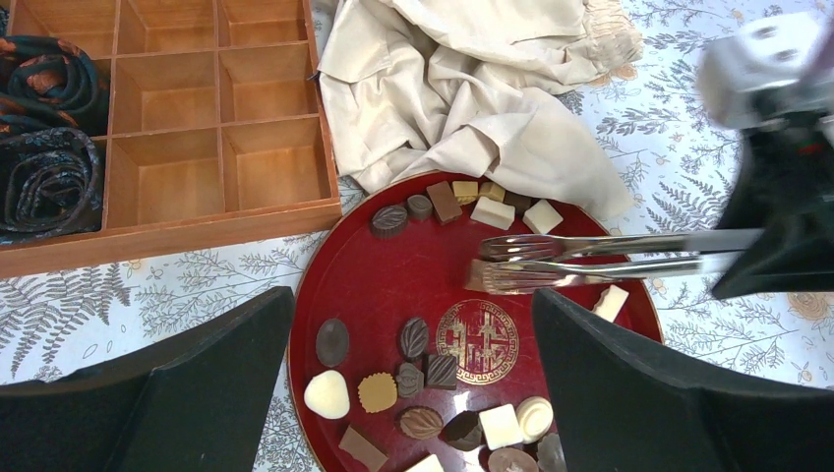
Tell me whether the cloth at x=53, y=86 is left or right of the end effector. left
In this image, is the cream-white chocolate at x=534, y=412 less than 0.48 meters from the tips of the fingers? Yes.
gripper pushed 0.052 meters where it points... still short of the red plate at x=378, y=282? Yes.
what's the forward distance to the cloth at x=53, y=86 from the fingertips along the tool axis
Give it in m. Digits only. 0.218
Where's the red plate relative to the claw, left or right? left
